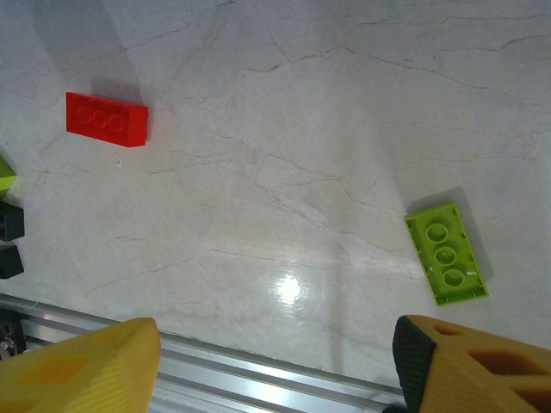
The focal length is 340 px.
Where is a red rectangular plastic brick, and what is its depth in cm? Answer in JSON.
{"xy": [115, 122], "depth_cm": 25.9}
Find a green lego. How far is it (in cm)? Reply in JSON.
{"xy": [436, 228], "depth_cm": 21.5}
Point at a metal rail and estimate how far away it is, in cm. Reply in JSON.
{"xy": [201, 376], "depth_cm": 32.5}
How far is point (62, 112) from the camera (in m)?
0.30
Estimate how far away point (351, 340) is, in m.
0.26
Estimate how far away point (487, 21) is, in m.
0.19
